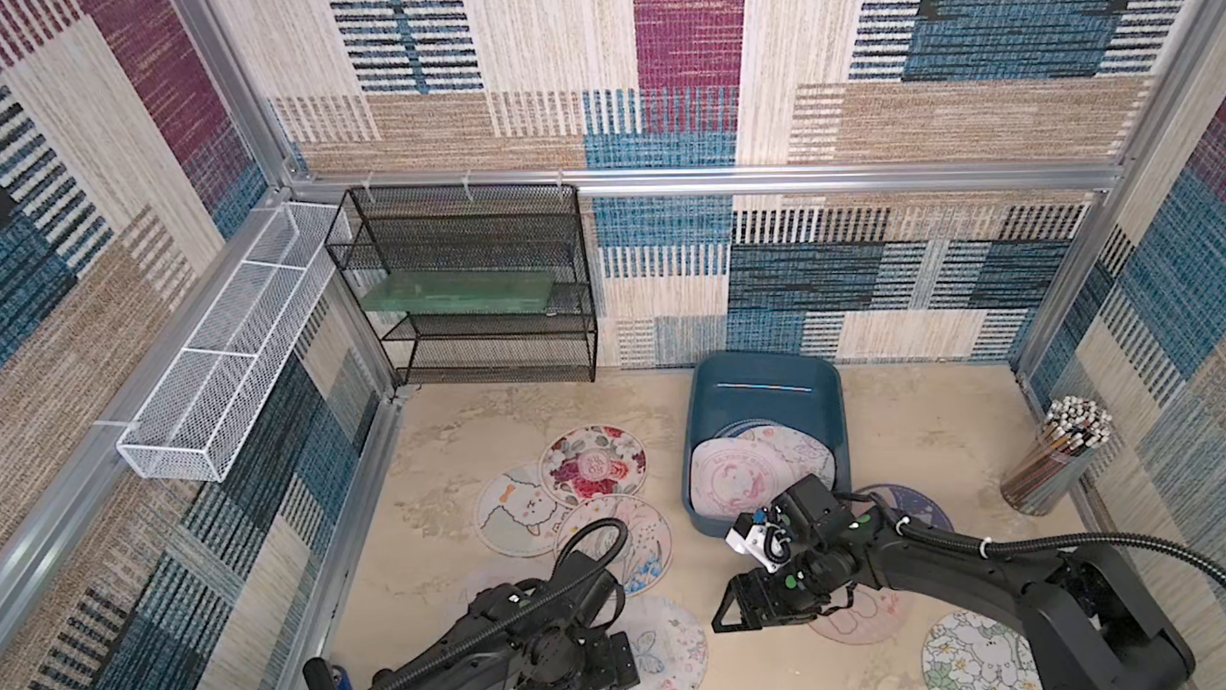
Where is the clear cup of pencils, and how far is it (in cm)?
(1072, 424), 90.3 cm
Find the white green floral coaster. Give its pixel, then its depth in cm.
(955, 659), 89.1 cm
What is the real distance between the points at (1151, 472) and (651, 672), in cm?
76.0
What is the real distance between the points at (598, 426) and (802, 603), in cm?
51.2
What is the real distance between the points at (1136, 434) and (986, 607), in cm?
60.9
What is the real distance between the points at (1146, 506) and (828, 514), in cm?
55.3
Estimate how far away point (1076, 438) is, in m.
0.899
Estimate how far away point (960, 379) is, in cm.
123.9
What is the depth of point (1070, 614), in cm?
47.7
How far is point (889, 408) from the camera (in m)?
1.194
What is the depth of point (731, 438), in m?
1.122
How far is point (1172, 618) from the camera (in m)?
0.917
